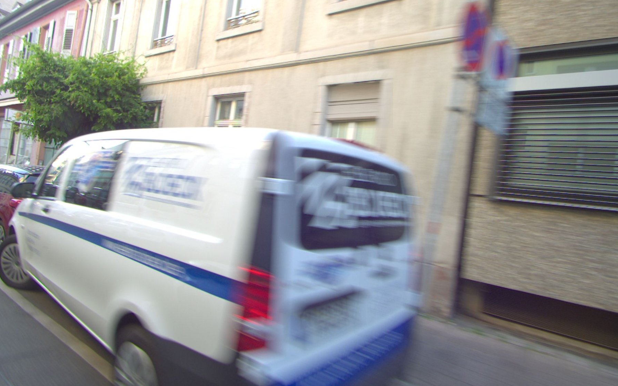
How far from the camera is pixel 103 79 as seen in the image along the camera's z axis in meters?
8.61

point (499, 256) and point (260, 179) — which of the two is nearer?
point (260, 179)

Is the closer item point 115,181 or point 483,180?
point 115,181

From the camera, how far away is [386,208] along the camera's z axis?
225 centimetres

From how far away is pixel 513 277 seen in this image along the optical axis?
4.39m

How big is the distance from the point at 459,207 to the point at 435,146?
3.12ft

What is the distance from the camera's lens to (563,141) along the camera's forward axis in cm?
442

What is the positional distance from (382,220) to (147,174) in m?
1.55

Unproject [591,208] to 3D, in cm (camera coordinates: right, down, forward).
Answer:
(328, 18, 396)

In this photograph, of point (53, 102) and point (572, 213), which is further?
point (53, 102)

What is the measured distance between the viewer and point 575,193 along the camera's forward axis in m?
4.19

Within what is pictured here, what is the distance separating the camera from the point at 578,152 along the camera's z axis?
14.2 ft

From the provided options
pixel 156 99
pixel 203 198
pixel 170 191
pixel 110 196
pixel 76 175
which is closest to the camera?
pixel 203 198

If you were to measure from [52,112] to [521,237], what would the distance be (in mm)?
10382

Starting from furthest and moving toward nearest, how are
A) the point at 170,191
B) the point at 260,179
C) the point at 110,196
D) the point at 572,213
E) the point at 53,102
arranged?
the point at 53,102 > the point at 572,213 > the point at 110,196 > the point at 170,191 > the point at 260,179

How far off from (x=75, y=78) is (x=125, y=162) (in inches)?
292

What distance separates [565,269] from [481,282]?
37.3 inches

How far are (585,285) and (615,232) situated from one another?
67 centimetres

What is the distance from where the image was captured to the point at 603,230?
395cm

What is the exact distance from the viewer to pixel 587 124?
4.12 metres

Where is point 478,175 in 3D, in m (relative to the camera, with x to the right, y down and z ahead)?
(2.36, -0.23, 4.72)

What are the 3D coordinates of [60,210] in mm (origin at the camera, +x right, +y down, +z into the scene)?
(-2219, 152, 3011)

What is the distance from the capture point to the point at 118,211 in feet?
7.64
